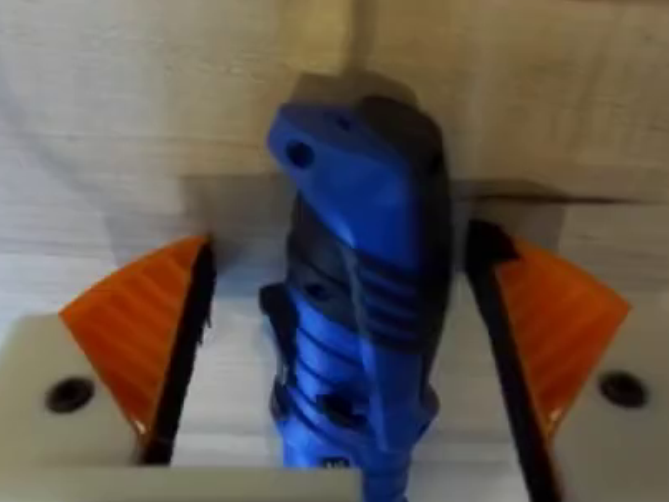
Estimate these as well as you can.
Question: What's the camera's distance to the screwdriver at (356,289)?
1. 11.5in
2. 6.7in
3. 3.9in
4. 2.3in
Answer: 2

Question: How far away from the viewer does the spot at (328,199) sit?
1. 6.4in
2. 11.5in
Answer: 1

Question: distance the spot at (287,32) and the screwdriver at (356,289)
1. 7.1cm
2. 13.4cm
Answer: 1

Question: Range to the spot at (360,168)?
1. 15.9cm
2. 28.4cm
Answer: 1

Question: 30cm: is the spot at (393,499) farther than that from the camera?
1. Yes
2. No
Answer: 2

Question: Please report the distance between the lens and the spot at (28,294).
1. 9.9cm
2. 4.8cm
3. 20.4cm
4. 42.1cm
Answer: 3

